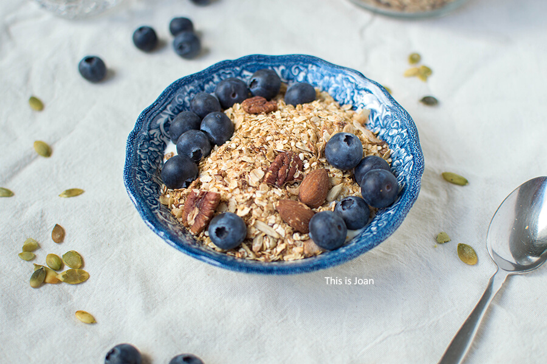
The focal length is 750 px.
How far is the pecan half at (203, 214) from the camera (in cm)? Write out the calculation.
Edge pixels: (213, 191), (193, 233)
Real size ≈ 2.3 cm
Size in pixels = √((213 - 193)² + (233 - 191)²) = 47 px
Depth = focal length × real size / size in pixels = 750 × 2.3 / 47 = 36.7 cm
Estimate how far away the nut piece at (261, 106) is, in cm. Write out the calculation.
Edge pixels: (241, 106), (276, 103)
Real size ≈ 2.0 cm
Size in pixels = √((276 - 241)² + (106 - 103)²) = 35 px
Depth = focal length × real size / size in pixels = 750 × 2.0 / 35 = 42.9 cm
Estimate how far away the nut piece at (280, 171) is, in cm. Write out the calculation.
Edge pixels: (296, 153), (270, 184)
Real size ≈ 2.1 cm
Size in pixels = √((296 - 270)² + (184 - 153)²) = 40 px
Depth = focal length × real size / size in pixels = 750 × 2.1 / 40 = 39.4 cm
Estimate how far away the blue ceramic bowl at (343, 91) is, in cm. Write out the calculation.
Edge pixels: (124, 164), (423, 164)
Real size ≈ 16.0 cm
Size in pixels = 423 - 124 = 299 px
Depth = focal length × real size / size in pixels = 750 × 16.0 / 299 = 40.1 cm
